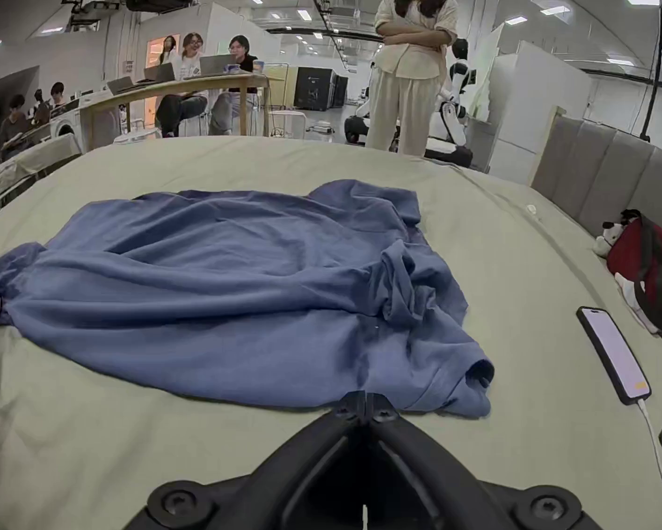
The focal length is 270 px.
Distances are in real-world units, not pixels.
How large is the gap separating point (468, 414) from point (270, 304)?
7.18 inches

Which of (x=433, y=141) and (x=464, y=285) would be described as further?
(x=433, y=141)

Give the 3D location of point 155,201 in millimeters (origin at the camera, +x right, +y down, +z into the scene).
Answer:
(-290, -105, 373)

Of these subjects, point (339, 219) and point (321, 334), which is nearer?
point (321, 334)

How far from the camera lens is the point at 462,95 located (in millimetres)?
2232

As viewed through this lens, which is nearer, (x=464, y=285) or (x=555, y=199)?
(x=464, y=285)

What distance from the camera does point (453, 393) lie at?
0.531 feet

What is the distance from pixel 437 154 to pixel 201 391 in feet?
9.23

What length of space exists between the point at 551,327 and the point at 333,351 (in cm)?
26.1

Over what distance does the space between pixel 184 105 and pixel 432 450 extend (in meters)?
2.92

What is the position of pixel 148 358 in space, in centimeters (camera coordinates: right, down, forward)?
(-14.9, 7.1, 17.4)

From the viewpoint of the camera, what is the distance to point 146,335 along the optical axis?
19.1 cm

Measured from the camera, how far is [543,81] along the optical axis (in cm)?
171.2

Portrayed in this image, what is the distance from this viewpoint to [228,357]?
0.19 m

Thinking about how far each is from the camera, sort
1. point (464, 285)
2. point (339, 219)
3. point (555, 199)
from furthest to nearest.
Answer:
point (555, 199), point (339, 219), point (464, 285)

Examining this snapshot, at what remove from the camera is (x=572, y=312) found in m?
0.26

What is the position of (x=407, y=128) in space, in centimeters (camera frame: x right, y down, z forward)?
(37.4, -71.8, 123.1)

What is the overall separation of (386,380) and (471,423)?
0.07 metres

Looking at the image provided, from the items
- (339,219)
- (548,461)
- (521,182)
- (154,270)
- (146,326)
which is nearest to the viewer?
(548,461)

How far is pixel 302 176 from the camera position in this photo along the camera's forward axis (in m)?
0.54

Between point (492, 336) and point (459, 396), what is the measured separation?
0.312 feet

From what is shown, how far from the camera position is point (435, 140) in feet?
8.21

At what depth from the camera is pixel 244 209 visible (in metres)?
0.37
